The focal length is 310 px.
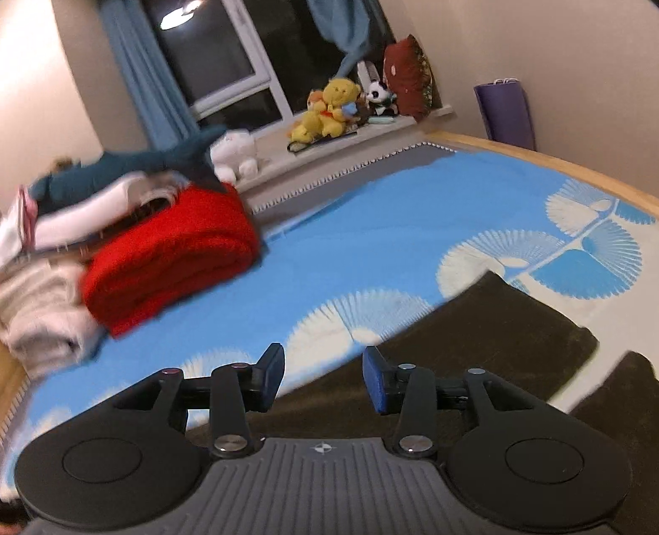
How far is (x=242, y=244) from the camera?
815mm

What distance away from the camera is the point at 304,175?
1260 millimetres

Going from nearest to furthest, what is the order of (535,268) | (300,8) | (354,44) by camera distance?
(535,268) < (354,44) < (300,8)

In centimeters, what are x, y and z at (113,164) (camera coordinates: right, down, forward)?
(-71.1, -34.9, 81.9)

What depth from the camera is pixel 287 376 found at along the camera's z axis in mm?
477

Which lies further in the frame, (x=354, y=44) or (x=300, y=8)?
(x=300, y=8)

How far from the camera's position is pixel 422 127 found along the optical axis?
1.245 m

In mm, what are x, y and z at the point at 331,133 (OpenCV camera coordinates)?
(8, -603, 1323)

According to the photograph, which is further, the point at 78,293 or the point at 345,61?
the point at 345,61

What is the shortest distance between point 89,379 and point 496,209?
117.7cm

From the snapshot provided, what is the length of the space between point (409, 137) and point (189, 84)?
60.00 inches

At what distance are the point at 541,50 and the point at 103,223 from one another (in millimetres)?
1577

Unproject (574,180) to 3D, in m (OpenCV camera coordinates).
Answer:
(0.594, -0.219, 0.570)

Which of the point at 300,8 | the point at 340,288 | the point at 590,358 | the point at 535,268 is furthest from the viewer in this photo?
the point at 300,8

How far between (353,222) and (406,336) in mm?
464

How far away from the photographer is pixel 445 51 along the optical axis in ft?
3.510

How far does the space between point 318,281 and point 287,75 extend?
1.737 meters

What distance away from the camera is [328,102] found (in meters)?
1.317

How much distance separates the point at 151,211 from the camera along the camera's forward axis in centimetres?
81.2

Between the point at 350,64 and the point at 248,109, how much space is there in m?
0.792

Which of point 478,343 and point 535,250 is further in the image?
point 535,250

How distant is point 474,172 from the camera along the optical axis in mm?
826

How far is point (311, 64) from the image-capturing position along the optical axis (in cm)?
177.4
